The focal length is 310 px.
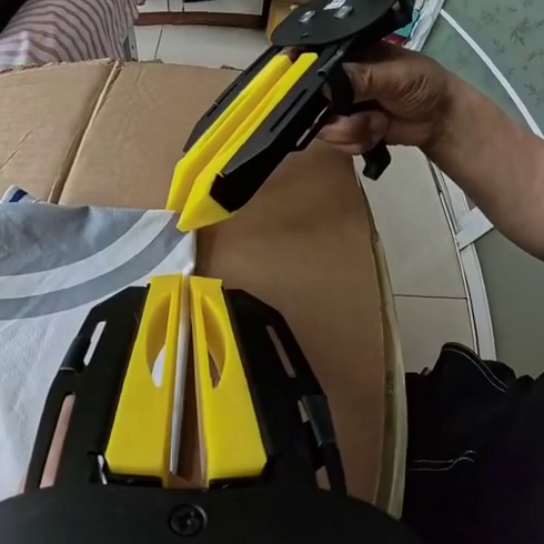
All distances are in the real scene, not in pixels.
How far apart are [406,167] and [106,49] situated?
4.028 feet

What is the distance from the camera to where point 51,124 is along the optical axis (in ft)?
0.71

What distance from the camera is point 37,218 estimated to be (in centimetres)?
16.3

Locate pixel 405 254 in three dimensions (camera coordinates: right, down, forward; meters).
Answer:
(0.497, -0.062, 1.136)

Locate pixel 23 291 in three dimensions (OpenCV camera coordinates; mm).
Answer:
(-154, 12, 154)

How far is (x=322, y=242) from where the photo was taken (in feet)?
0.77

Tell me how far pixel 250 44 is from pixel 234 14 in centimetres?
19.1

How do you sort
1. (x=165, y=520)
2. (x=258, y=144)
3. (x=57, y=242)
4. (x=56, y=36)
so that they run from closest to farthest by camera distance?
(x=165, y=520)
(x=258, y=144)
(x=57, y=242)
(x=56, y=36)

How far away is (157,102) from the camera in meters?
0.25

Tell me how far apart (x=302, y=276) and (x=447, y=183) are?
4.401 ft

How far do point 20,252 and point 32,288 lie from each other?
0.088 ft

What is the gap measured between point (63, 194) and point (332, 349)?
0.735 feet

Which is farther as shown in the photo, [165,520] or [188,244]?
[188,244]

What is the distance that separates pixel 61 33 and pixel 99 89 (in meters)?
0.31

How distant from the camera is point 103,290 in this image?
17.2 cm

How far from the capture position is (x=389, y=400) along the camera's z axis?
8.37 inches

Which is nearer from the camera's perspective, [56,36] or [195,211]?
[195,211]

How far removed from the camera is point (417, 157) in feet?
4.44

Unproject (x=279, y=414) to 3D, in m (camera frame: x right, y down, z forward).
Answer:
(0.003, 0.035, 0.075)

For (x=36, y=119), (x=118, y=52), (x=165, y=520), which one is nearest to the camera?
(x=165, y=520)

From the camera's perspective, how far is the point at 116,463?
0.05 meters

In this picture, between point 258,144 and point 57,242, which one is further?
point 57,242

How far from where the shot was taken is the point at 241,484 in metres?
0.06
